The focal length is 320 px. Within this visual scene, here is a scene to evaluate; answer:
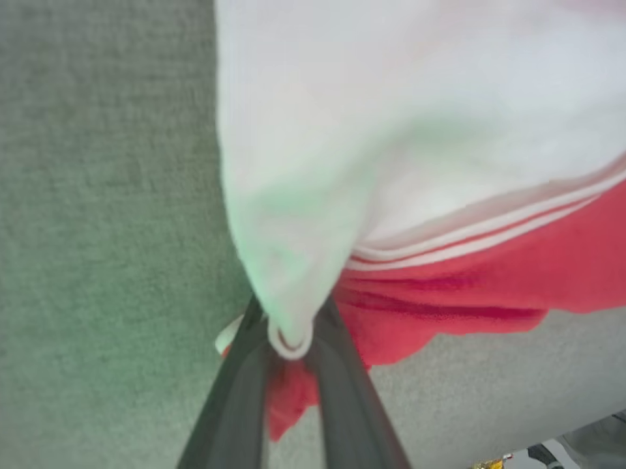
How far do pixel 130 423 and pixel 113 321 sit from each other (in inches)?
1.72

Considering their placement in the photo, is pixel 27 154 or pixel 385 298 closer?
pixel 27 154

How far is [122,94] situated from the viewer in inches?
2.90

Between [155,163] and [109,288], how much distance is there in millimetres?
40

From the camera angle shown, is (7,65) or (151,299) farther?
(151,299)

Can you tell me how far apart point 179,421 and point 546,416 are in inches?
7.62

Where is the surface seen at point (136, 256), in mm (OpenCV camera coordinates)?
(-50, 6, 88)

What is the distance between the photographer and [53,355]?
9.4 centimetres

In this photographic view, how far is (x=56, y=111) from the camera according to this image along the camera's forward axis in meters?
0.072

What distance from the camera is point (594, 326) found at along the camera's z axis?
0.147 meters

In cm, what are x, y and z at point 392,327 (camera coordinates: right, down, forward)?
(2.7, 3.1, 10.9)

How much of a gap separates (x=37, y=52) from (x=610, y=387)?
0.291 meters

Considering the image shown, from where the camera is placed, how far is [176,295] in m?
0.094

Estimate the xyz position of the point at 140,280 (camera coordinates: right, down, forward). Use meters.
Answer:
(-0.050, 0.013, 0.090)

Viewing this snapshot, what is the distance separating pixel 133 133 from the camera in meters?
0.077

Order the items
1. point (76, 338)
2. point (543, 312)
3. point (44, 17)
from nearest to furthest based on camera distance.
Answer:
point (44, 17)
point (76, 338)
point (543, 312)

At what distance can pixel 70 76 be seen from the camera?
0.070m

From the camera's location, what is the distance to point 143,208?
0.274 feet

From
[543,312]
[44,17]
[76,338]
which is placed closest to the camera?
[44,17]

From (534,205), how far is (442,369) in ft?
0.236

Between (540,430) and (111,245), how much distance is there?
0.244 meters

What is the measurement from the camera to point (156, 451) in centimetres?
11.7

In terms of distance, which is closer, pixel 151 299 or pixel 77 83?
pixel 77 83
